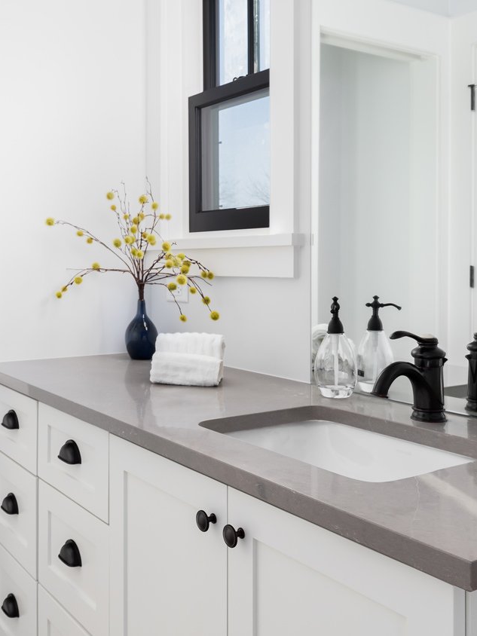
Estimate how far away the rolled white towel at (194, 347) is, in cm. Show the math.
Edges: (156, 339), (224, 347)
Real span ≈ 17.2 cm
Span in pixels = sqrt((224 - 156)^2 + (347 - 339)^2) = 68 px
Focal length ≈ 700 px
Distance from the camera = focal length * real span / span in pixels = 700 * 17.2 / 68 = 177.1 cm
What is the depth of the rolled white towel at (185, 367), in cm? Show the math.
Edges: (150, 367), (222, 372)
Real span ≈ 17.4 cm
Span in pixels = sqrt((222 - 150)^2 + (372 - 367)^2) = 72 px
Distance from the camera = focal length * real span / span in pixels = 700 * 17.4 / 72 = 169.2 cm
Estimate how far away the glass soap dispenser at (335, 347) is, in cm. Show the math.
Edges: (335, 296), (335, 399)
Real span ≈ 22.3 cm
Span in pixels = 399 - 296 = 103 px
Distance from the camera = focal length * real span / span in pixels = 700 * 22.3 / 103 = 151.6 cm
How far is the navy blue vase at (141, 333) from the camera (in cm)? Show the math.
Edges: (144, 300), (134, 360)
Real span ≈ 18.4 cm
Span in pixels = sqrt((144 - 134)^2 + (360 - 300)^2) = 61 px
Distance from the camera = focal length * real span / span in pixels = 700 * 18.4 / 61 = 211.1 cm
